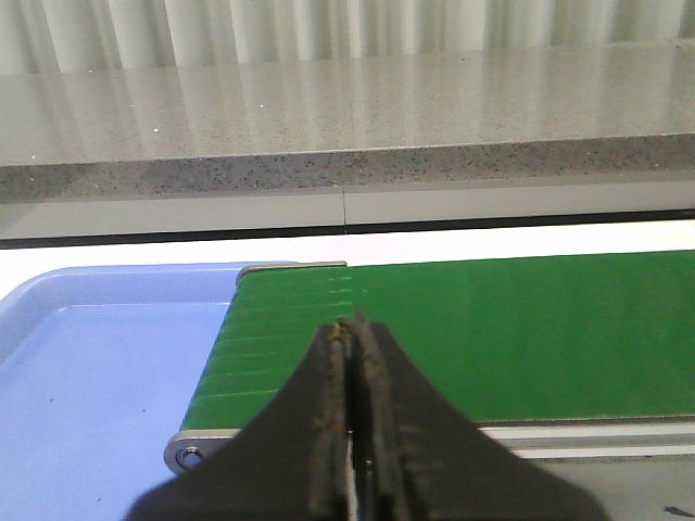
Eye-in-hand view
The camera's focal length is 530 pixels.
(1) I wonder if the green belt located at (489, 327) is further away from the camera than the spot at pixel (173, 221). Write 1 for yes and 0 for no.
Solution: 0
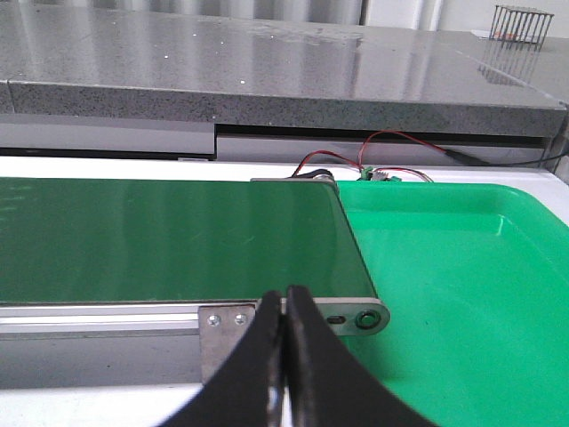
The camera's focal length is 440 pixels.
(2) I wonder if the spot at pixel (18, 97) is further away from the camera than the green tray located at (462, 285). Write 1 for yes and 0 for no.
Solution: 1
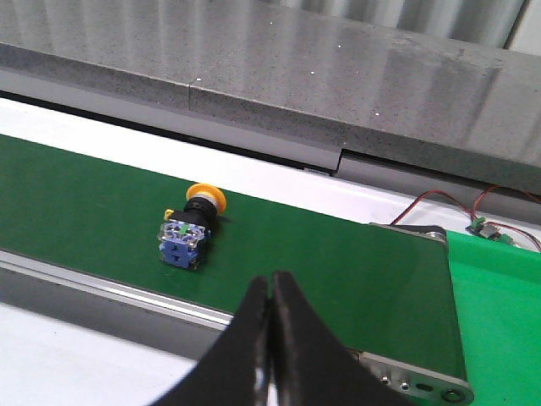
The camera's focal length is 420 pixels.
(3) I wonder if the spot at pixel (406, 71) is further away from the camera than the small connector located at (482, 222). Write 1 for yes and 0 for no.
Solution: 1
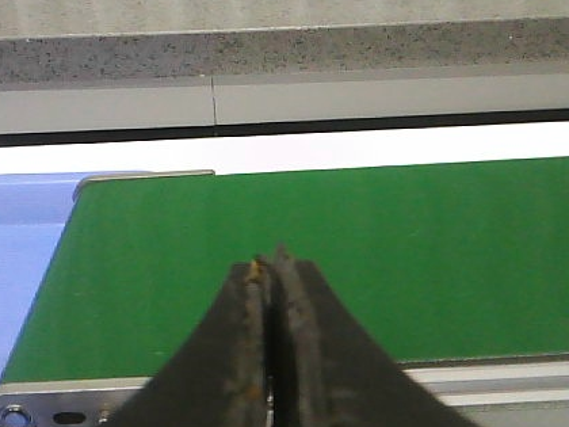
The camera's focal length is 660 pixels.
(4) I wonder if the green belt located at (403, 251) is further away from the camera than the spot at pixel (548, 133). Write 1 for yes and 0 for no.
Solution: 0
